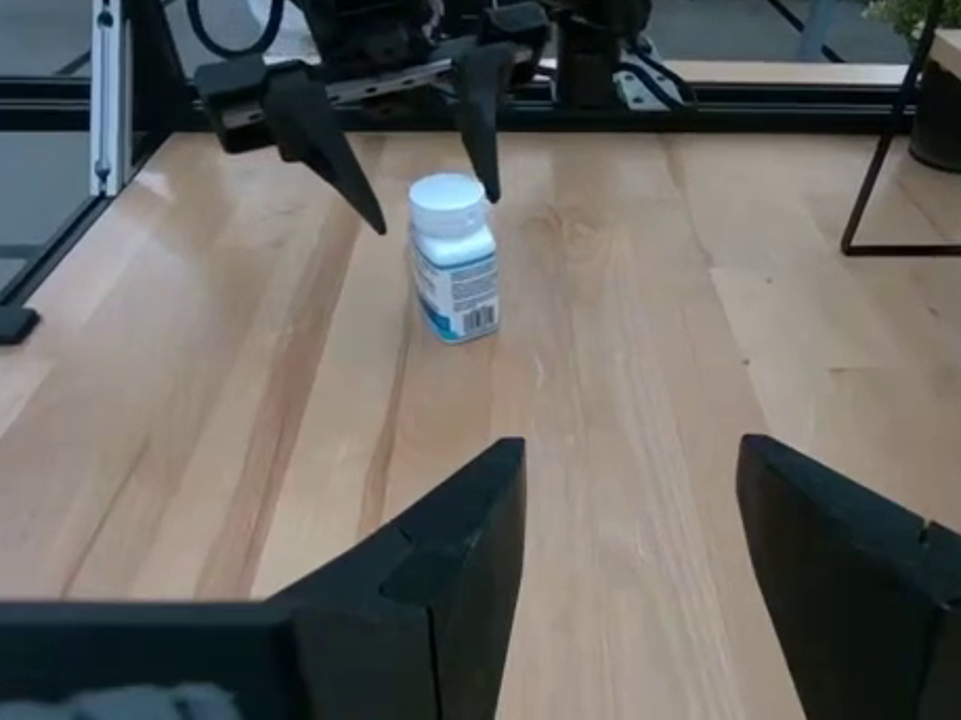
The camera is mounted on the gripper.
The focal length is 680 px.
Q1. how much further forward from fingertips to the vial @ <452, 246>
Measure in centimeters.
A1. About 25.6 centimeters

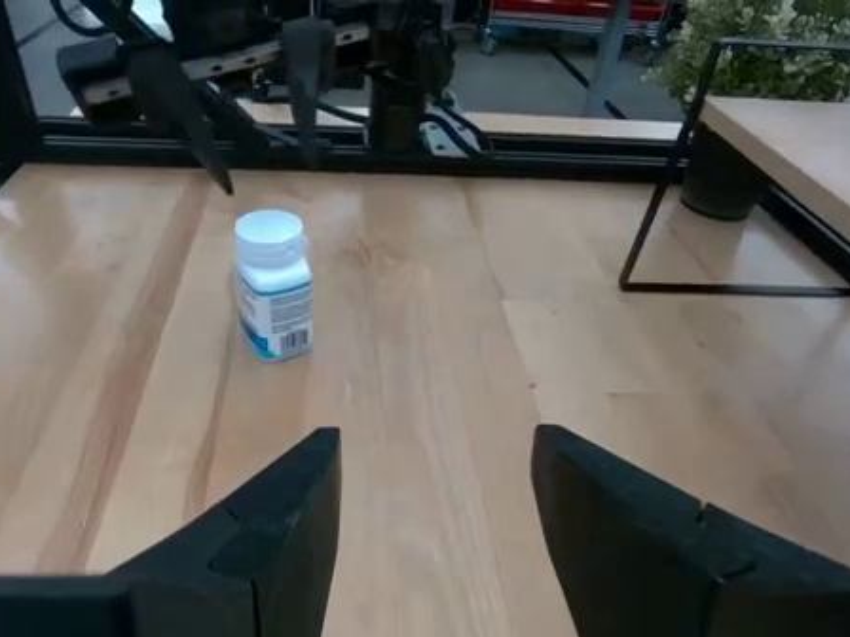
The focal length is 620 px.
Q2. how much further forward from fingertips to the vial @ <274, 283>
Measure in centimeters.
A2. About 25.4 centimeters

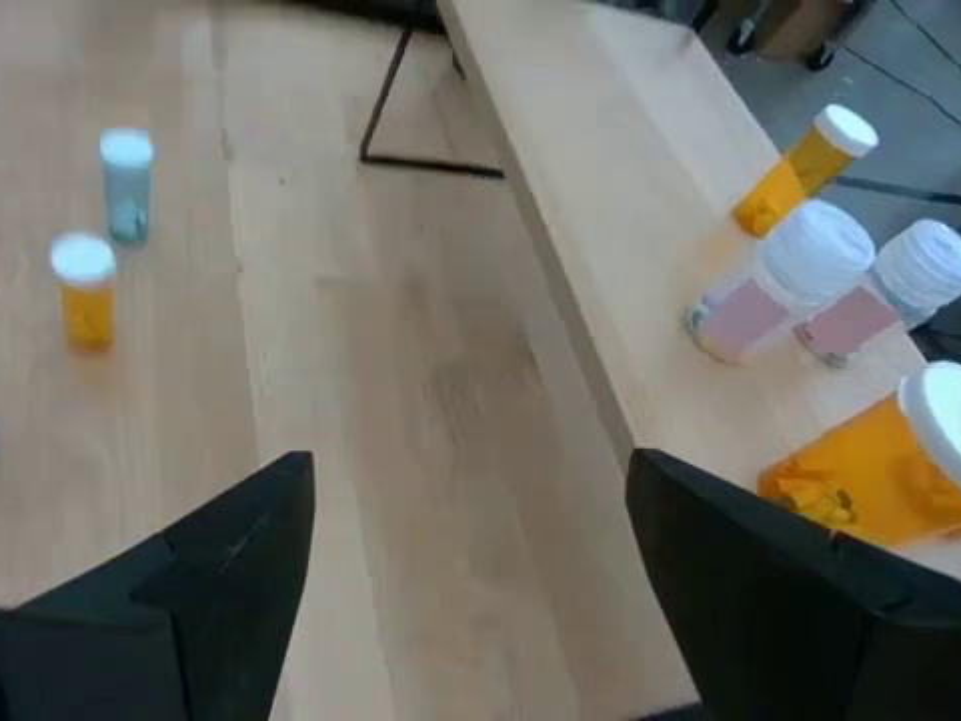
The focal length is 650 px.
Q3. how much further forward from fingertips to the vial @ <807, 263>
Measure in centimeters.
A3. About 13.2 centimeters

